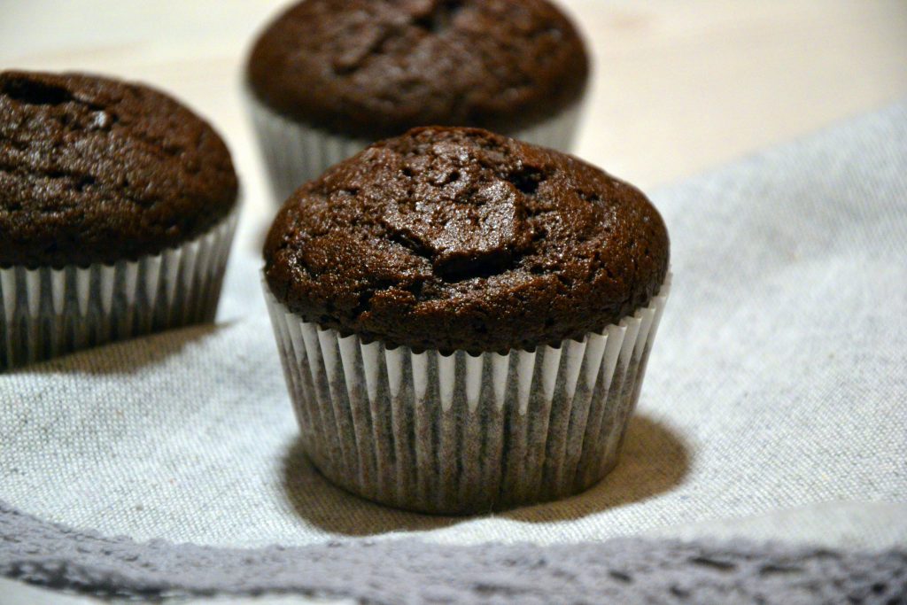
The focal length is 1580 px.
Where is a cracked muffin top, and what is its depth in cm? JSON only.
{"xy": [465, 244], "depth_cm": 26.7}
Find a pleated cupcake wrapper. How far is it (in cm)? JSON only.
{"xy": [463, 414], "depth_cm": 27.3}
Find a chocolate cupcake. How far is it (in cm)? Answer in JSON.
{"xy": [465, 317], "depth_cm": 26.2}
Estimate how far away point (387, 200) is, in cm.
27.7
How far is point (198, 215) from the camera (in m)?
0.31
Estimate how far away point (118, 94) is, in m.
0.32
